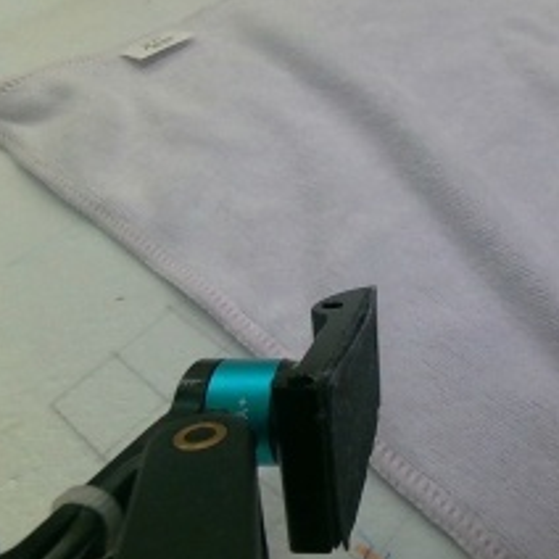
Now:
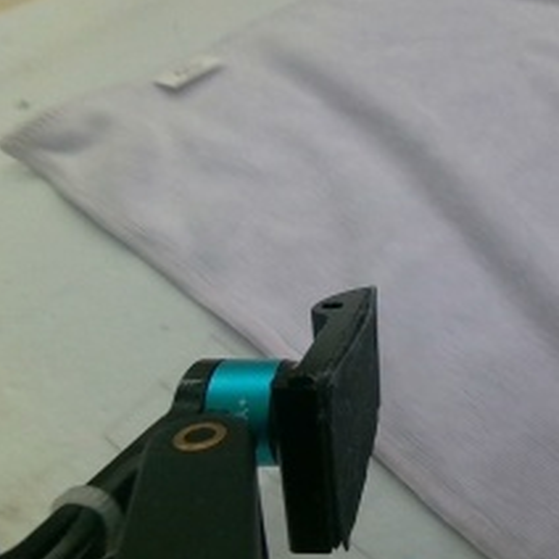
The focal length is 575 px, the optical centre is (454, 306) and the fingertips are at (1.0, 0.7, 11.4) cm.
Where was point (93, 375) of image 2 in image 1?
[43, 345]
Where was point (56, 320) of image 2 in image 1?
[7, 290]
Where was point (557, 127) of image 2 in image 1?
[530, 103]
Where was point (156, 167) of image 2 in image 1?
[120, 138]
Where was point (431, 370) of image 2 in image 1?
[392, 341]
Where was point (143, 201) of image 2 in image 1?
[104, 172]
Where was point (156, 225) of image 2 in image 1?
[117, 196]
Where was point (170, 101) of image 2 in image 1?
[137, 74]
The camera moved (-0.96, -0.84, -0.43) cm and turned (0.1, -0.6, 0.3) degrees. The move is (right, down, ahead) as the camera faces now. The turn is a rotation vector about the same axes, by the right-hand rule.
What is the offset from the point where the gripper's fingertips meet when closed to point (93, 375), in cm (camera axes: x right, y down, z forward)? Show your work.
Same point in image 1: (43, 345)
Lens distortion: small
Corrected for the turn = (43, 345) rotated by (-0.1, 0.6, -0.3) degrees = (52, 348)
Parallax in x = 52 − 93 = -41 px
Pixels from centre = 52 − 454 = -402 px
Depth = (focal length × move right − pixels from centre × move ahead) ÷ parallax = (575 × (-0.96) − (-402) × (-0.43)) ÷ (-41) = (-552 − 172.86) ÷ (-41) = -724.86 ÷ (-41) = 17.7 cm
Right of the camera = (x − centre x) × depth ÷ focal length = (93 − 454) × 17.7 ÷ 575 = -11.1 cm
Down from the camera = (y − centre y) × depth ÷ focal length = (375 − 306) × 17.7 ÷ 575 = 2.1 cm
Offset = (right, down, depth) − fingertips = (-11.1, 2.1, 17.7) − (1.0, 0.7, 11.4) = (-12.1, 1.4, 6.3) cm
Would the fingertips close on that exact spot? no
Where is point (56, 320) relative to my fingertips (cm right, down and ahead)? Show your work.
Same point in image 1: (7, 290)
Lens distortion: small
Corrected for the turn = (7, 290) rotated by (-0.1, 0.6, -0.3) degrees = (17, 293)
Parallax in x = 17 − 56 = -39 px
Pixels from centre = 17 − 454 = -437 px
Depth = (focal length × move right − pixels from centre × move ahead) ÷ parallax = (575 × (-0.96) − (-437) × (-0.43)) ÷ (-39) = (-552 − 187.91) ÷ (-39) = -739.91 ÷ (-39) = 19.0 cm
Right of the camera ≈ -13.3 cm
Down from the camera ≈ 0.5 cm
Offset = (right, down, depth) − fingertips = (-13.3, 0.5, 19.0) − (1.0, 0.7, 11.4) = (-14.3, -0.2, 7.6) cm
Would the fingertips close on that exact spot? no
